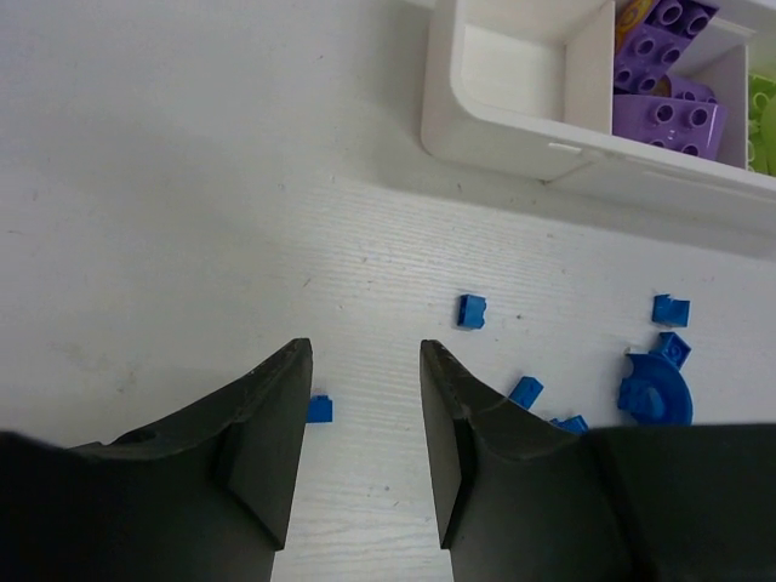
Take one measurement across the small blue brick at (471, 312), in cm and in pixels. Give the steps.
Actual span ~ 1.6 cm
Opposite edges: (470, 328), (473, 295)
Span in pixels = sqrt((473 - 470)**2 + (328 - 295)**2) = 33 px
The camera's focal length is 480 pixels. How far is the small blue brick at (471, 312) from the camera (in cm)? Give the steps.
Depth = focal length * actual span / span in pixels = 480 * 1.6 / 33 = 23.3 cm
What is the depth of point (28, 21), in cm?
19.3
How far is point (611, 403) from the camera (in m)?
0.257
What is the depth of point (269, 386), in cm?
10.1
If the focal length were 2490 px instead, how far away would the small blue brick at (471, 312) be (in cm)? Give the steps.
Depth = focal length * actual span / span in pixels = 2490 * 1.6 / 33 = 120.7 cm
